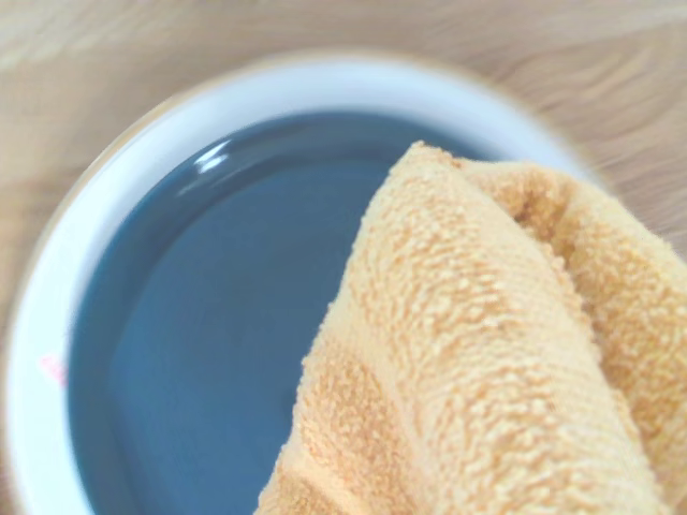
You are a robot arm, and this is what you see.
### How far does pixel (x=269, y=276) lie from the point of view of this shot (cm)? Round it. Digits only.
26

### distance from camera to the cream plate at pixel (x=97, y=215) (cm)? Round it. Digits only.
27

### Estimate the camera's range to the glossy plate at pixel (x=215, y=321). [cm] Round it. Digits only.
26

